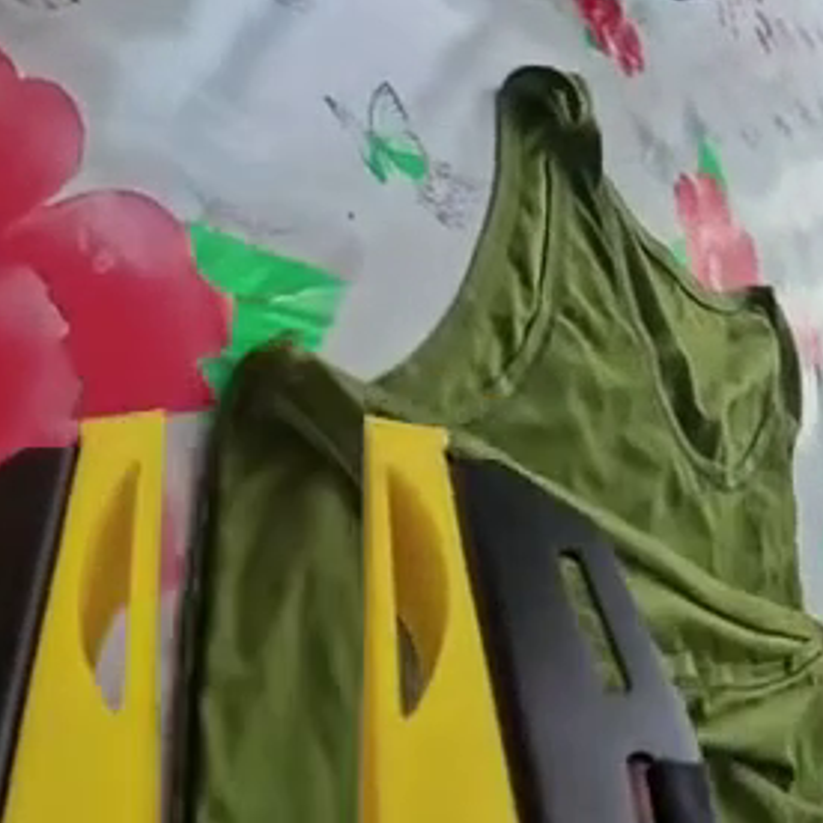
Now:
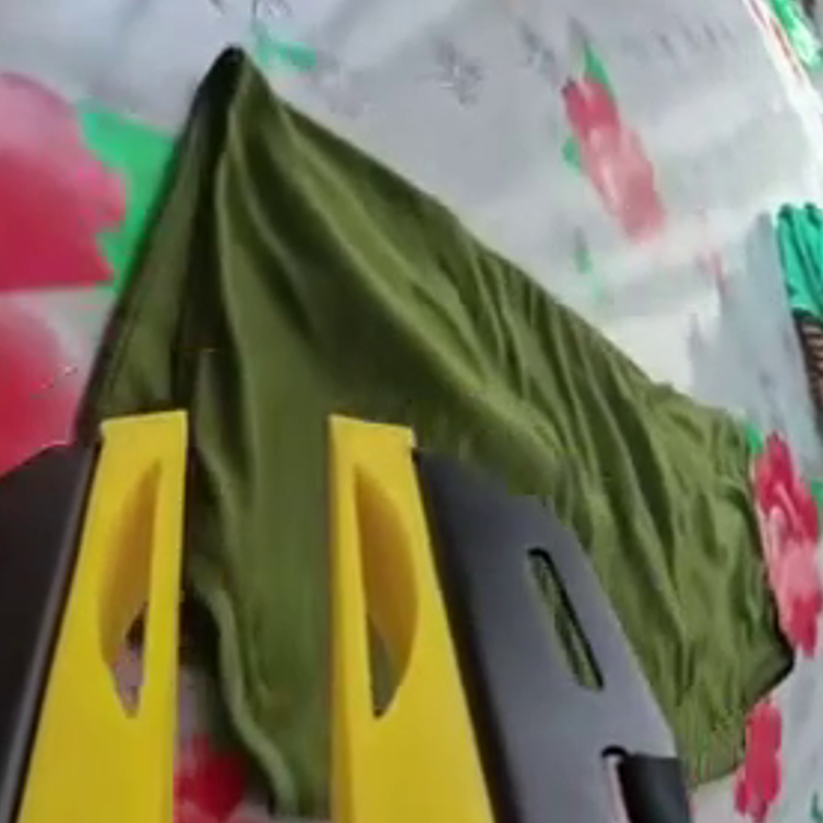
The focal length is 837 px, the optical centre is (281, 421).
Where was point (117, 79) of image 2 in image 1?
[230, 193]
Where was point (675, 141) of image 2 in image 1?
[783, 222]
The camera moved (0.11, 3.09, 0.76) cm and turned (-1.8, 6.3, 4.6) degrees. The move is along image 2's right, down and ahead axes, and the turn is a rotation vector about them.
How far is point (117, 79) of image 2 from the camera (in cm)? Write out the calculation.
Same point in image 1: (230, 193)
Lens distortion: too large to triangulate
Depth by eye: about 25.7 cm
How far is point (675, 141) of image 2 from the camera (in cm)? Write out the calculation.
Same point in image 1: (783, 222)
Lens distortion: too large to triangulate
Depth by eye: about 64.5 cm
